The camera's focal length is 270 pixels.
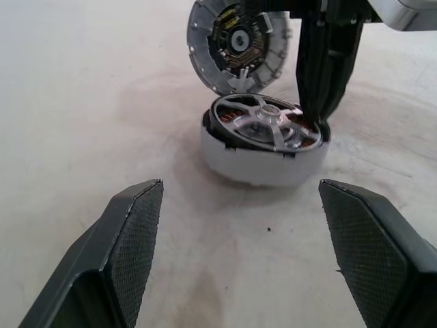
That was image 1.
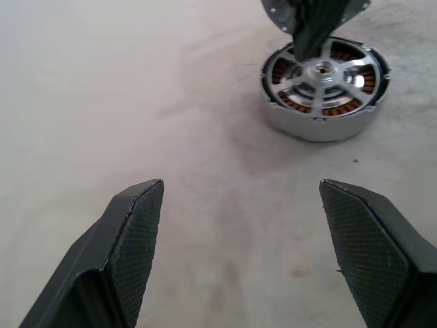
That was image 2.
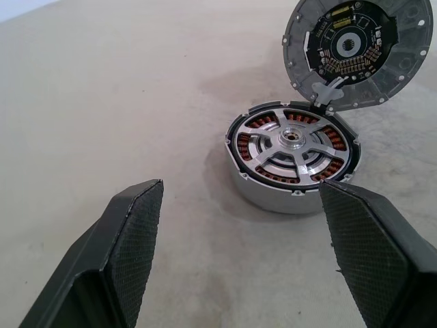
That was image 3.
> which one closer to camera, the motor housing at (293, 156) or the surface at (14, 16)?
the motor housing at (293, 156)
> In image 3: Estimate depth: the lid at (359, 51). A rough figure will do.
0.16 metres
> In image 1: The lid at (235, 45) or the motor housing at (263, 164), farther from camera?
the lid
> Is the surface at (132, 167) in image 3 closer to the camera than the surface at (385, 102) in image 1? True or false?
true
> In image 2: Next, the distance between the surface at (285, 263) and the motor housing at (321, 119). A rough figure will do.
0.09 metres
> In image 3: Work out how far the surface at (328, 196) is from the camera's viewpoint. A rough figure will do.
0.10 metres
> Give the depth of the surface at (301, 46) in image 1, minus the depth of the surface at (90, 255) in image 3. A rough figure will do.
0.11 metres
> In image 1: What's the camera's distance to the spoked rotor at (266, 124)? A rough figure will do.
0.17 metres
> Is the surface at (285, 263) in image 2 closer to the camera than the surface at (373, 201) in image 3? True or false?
false
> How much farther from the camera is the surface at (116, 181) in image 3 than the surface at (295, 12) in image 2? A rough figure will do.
0.04 metres
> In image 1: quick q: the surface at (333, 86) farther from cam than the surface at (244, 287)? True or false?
true
